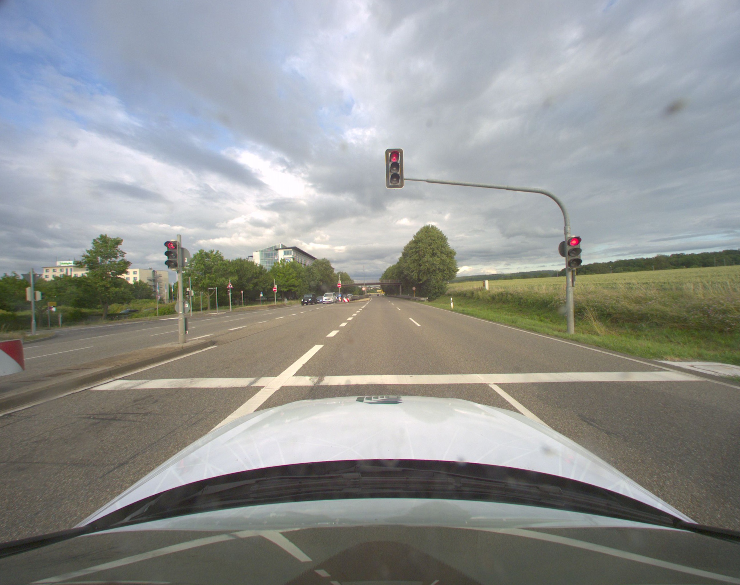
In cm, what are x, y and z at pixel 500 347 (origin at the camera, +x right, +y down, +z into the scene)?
(337, 150, 745)

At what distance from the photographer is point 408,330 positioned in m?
11.1

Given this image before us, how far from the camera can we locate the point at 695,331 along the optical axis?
8.58 meters

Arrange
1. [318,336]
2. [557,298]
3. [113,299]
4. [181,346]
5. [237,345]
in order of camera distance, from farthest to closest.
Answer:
[113,299] → [557,298] → [318,336] → [237,345] → [181,346]

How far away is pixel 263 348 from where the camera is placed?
7.96 m

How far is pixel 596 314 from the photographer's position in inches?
491

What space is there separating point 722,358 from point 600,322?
659 centimetres

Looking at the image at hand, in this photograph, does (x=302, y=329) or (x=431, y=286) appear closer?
(x=302, y=329)

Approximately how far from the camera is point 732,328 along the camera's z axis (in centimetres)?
779

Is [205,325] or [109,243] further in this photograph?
[109,243]

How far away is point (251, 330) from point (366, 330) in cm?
528

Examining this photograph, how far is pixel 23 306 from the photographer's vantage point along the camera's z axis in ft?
131

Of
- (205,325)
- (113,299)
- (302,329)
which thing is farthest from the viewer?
(113,299)

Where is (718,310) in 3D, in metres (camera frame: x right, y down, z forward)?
(10.68, 0.62, 8.61)

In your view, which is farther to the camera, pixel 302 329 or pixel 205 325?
pixel 205 325

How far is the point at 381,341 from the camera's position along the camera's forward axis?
28.2 feet

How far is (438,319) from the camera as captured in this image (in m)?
15.6

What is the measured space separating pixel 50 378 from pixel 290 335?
613 cm

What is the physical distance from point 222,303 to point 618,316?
2600 inches

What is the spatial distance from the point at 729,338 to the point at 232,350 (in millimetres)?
13758

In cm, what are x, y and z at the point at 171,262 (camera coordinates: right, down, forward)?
(-596, -83, 811)

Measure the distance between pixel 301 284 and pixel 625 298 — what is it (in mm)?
70763

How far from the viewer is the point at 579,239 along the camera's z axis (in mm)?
9843
